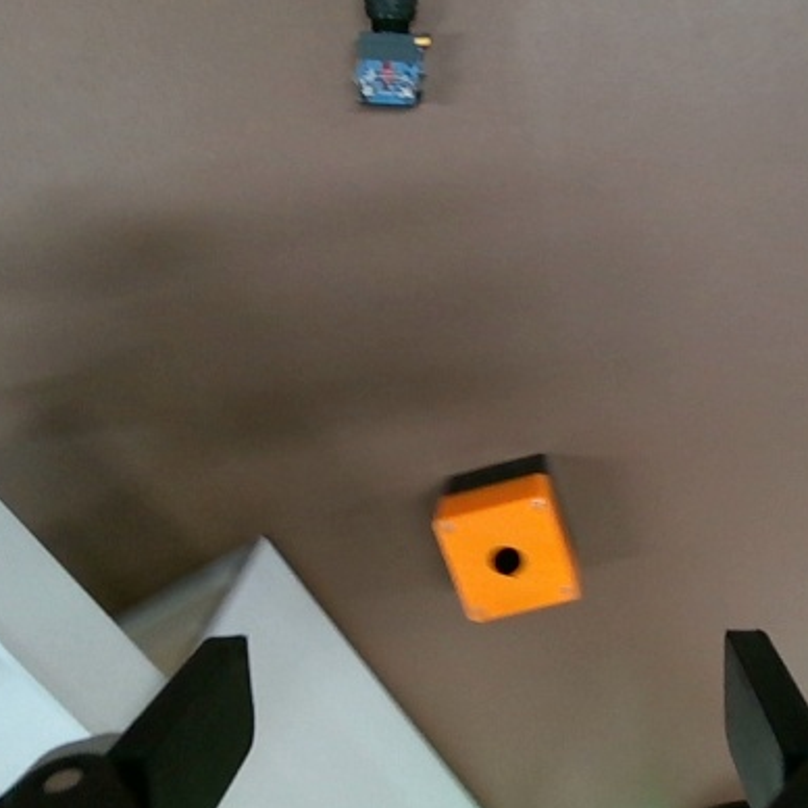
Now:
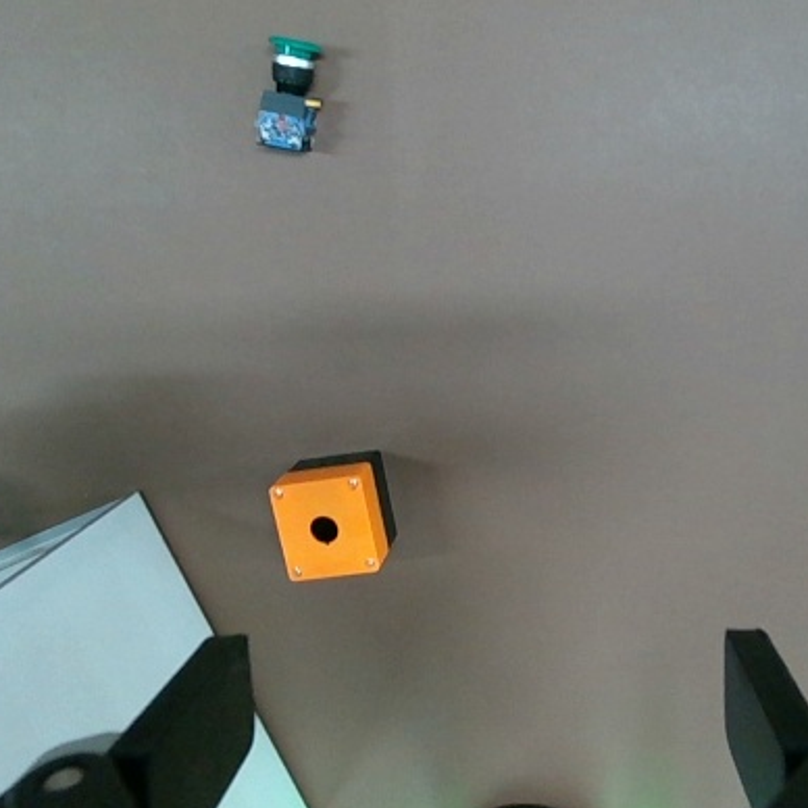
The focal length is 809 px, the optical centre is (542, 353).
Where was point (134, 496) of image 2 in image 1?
[260, 541]
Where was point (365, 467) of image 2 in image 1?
[540, 481]
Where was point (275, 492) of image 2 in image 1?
[442, 525]
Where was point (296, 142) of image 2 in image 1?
[409, 95]
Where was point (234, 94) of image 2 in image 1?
[324, 42]
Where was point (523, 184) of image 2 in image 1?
[696, 111]
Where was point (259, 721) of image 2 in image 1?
[435, 759]
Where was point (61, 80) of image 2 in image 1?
[93, 54]
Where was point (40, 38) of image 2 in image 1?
[58, 3]
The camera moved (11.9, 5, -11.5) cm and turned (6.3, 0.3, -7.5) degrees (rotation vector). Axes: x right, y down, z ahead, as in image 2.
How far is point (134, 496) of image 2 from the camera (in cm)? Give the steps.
Match in image 1: (260, 541)
Lens distortion: small
Without the rotation = (260, 541) rotated by (-6.3, -0.3, 7.5) degrees = (218, 597)
Disparity in y = 597 - 496 = 101 px
Pixels from centre = 597 - 353 = 244 px
Depth = (focal length * move down - pixels from centre * move ahead) / disparity = (809 * 5 - 244 * (-11.5)) / 101 = (4045 - (-2806)) / 101 = 6851 / 101 = 67.8 cm
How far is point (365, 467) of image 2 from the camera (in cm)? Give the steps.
Match in image 1: (540, 481)
Lens distortion: small
Without the rotation = (540, 481) rotated by (-6.3, -0.3, 7.5) degrees = (513, 572)
Disparity in x = 513 - 365 = 148 px
Pixels from centre = 513 - 542 = -29 px
Depth = (focal length * move right - pixels from centre * move ahead) / disparity = (809 * 11.9 - (-29) * (-11.5)) / 148 = (9627.1 - 333.5) / 148 = 9293.6 / 148 = 62.8 cm
